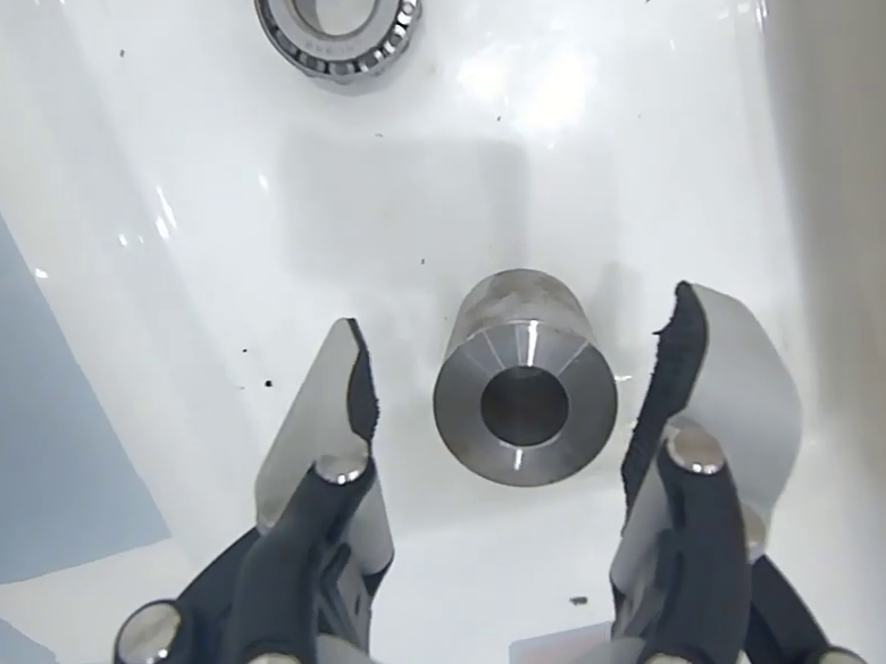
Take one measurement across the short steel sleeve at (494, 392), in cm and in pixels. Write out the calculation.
Real size ≈ 3.4 cm
Edges: (437, 419), (594, 346)
Size in pixels = √((594 - 437)² + (419 - 346)²) = 173 px
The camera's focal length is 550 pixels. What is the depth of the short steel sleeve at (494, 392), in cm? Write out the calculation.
Depth = focal length · real size / size in pixels = 550 · 3.4 / 173 = 10.8 cm
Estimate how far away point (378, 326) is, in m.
0.158
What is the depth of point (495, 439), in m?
0.108
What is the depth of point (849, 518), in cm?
17.0
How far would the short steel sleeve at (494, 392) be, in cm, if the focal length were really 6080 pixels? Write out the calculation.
Depth = focal length · real size / size in pixels = 6080 · 3.4 / 173 = 119.5 cm
